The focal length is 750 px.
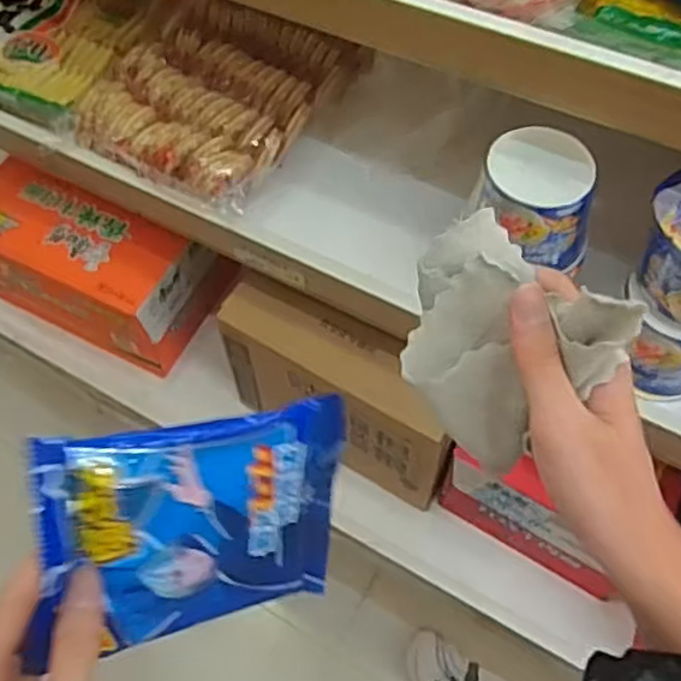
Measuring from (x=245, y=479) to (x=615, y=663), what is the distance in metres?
0.201

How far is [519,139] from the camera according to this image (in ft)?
2.441

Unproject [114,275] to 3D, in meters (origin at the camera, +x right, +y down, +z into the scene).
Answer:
(-0.347, -0.101, 1.132)

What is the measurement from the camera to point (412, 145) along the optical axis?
0.986m

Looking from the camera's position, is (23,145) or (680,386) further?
(23,145)

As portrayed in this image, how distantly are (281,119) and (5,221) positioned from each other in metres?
0.533

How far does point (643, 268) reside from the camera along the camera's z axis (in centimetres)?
75.7

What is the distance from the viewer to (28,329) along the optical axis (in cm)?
130.3

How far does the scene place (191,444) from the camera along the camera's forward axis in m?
0.386

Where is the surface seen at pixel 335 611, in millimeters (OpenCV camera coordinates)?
(-14, 554, 1623)

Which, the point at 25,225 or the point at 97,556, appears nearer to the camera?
the point at 97,556

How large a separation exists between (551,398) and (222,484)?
17.4cm

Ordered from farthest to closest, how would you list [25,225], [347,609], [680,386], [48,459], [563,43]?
1. [347,609]
2. [25,225]
3. [680,386]
4. [563,43]
5. [48,459]

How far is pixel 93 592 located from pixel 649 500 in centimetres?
26.9

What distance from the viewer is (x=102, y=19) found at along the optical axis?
43.01 inches

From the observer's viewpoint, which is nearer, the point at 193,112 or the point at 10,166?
the point at 193,112

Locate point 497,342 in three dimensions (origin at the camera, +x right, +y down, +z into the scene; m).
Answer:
(0.079, 0.000, 0.384)

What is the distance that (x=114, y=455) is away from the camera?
0.364m

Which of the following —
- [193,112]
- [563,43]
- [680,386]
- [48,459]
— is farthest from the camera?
[193,112]

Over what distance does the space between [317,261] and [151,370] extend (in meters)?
0.481

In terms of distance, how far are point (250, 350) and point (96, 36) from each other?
52.7 cm

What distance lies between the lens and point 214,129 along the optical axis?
937 mm

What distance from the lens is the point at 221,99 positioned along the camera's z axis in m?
0.965
